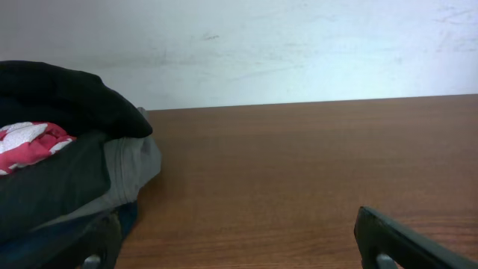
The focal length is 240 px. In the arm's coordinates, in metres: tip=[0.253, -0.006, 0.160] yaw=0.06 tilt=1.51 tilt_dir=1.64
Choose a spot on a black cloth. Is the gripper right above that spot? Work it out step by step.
Black cloth: pixel (48, 187)
Where the gripper would land: below the image
Offset right in the image: about -0.191 m
Offset up in the image: about 0.112 m
Image right, in the arm's axes = (cos(yaw), sin(yaw)) = (cos(0.06), sin(0.06)) = (0.998, 0.060)
Image up, in the arm's axes = (-sin(yaw), cos(yaw)) = (-0.060, 0.998)
Move = offset right * image right + offset up * image up = -0.191 * (0.998, 0.060) + 0.112 * (-0.060, 0.998) = (-0.197, 0.100) m
New position = tip + move = (0.253, -0.006) + (-0.197, 0.100) = (0.056, 0.094) m
Length of the move = sqrt((-0.197)^2 + 0.100^2) = 0.221 m
Lined up (within 0.02 m)? 0.221 >= 0.02, so no
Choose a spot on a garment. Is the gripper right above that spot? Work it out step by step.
Garment: pixel (131, 153)
Where the gripper would land: below the image
Offset right in the image: about -0.148 m
Offset up in the image: about 0.200 m
Image right, in the arm's axes = (cos(yaw), sin(yaw)) = (cos(0.06), sin(0.06)) = (0.998, 0.060)
Image up, in the arm's axes = (-sin(yaw), cos(yaw)) = (-0.060, 0.998)
Move = offset right * image right + offset up * image up = -0.148 * (0.998, 0.060) + 0.200 * (-0.060, 0.998) = (-0.160, 0.191) m
New position = tip + move = (0.253, -0.006) + (-0.160, 0.191) = (0.093, 0.185) m
Length of the move = sqrt((-0.160)^2 + 0.191^2) = 0.249 m
Lined up (within 0.02 m)? 0.249 >= 0.02, so no
